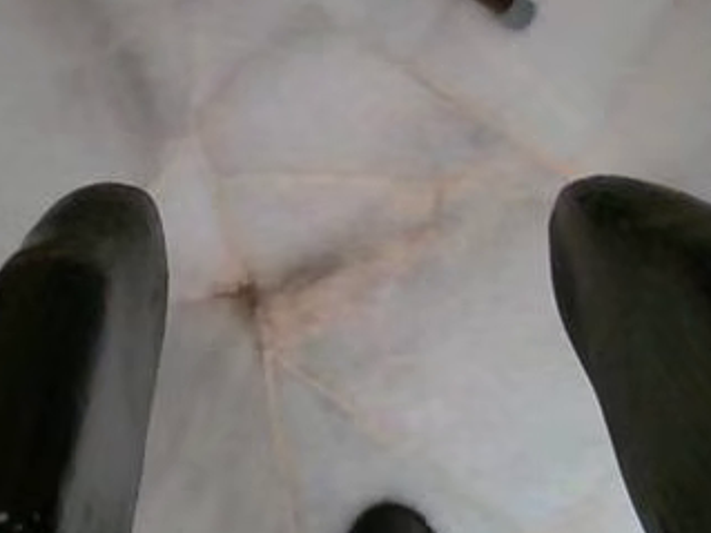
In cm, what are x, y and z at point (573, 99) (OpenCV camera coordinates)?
(16.4, -12.7, 69.5)

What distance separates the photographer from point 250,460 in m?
0.656

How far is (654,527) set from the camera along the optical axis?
8.8 centimetres

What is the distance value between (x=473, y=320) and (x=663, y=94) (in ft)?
0.738

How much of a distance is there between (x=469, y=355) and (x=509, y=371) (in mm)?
29

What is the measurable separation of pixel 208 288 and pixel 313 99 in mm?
169

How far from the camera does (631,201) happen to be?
0.092m

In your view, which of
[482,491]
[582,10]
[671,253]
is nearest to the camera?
[671,253]

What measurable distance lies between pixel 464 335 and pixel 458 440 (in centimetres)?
7.2

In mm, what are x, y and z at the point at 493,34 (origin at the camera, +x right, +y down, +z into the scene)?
(107, -181, 706)

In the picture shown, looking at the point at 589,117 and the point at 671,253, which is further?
the point at 589,117

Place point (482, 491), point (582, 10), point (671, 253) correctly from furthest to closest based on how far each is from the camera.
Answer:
point (582, 10), point (482, 491), point (671, 253)

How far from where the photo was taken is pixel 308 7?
0.716 meters

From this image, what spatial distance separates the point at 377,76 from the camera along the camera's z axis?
2.301 ft

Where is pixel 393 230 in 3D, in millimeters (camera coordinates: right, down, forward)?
(27, -27, 680)

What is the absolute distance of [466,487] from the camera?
0.649 m

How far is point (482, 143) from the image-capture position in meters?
0.689

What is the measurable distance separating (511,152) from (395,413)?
0.210 m

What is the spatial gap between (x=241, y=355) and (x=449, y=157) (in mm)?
214

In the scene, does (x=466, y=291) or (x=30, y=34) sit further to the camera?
(x=30, y=34)

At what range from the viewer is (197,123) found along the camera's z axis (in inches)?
27.66

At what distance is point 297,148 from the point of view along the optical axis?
69.4cm

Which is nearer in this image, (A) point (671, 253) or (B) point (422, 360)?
(A) point (671, 253)
